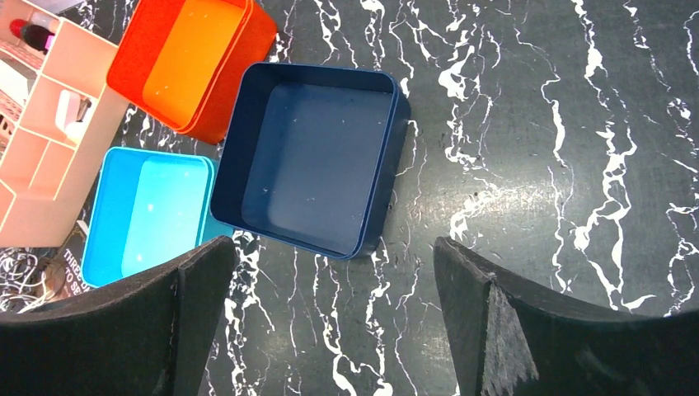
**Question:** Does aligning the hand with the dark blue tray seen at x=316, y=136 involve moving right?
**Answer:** No.

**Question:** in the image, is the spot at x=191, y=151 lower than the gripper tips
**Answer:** No.

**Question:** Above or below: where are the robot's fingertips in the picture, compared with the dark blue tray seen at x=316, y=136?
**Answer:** Below.

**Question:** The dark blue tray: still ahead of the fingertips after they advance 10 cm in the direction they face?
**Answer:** Yes.

